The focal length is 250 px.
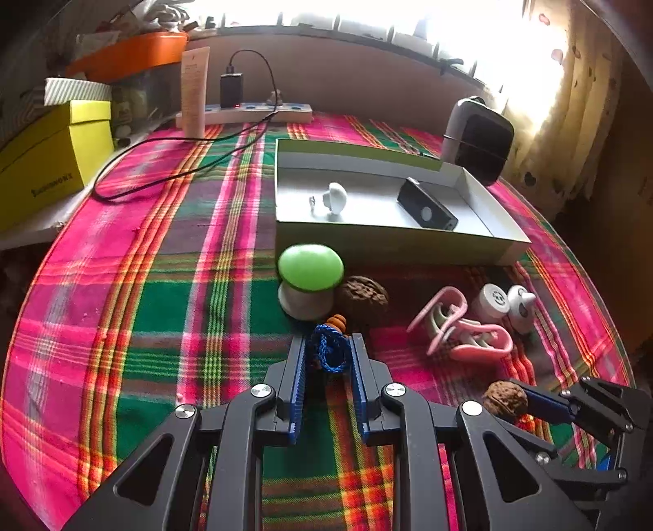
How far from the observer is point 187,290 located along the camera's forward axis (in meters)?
0.14

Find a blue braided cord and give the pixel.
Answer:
[329, 352]

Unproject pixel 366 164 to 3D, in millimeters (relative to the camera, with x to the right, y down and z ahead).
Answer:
(45, -128, 262)

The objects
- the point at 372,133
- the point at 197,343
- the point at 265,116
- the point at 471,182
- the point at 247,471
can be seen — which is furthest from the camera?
the point at 372,133

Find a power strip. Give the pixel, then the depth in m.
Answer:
[245,112], 0.354 m

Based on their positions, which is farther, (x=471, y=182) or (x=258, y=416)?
(x=471, y=182)

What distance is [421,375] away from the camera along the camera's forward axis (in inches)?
5.01

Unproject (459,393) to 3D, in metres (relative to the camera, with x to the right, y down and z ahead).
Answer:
(0.078, 0.068, 0.122)

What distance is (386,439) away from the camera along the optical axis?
66 mm

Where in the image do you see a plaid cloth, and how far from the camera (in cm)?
[163, 286], 13.8 cm

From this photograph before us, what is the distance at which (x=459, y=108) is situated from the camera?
0.877ft

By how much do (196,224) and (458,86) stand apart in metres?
0.76

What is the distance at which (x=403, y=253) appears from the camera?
6.74 inches

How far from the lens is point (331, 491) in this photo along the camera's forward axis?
0.08 metres

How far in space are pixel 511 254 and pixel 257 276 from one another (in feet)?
0.74

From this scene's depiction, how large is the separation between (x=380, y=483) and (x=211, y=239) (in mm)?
186

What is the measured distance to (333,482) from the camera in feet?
0.28

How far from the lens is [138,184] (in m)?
0.21

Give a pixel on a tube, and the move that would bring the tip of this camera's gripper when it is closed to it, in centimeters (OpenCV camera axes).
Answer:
[195,92], offset (-17.9, -28.8, 10.9)

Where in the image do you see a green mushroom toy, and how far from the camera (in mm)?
[310,278], 123 mm

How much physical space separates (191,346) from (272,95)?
46.5cm

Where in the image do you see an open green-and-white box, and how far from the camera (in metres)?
(392, 241), 0.160 metres

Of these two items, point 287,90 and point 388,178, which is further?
point 287,90
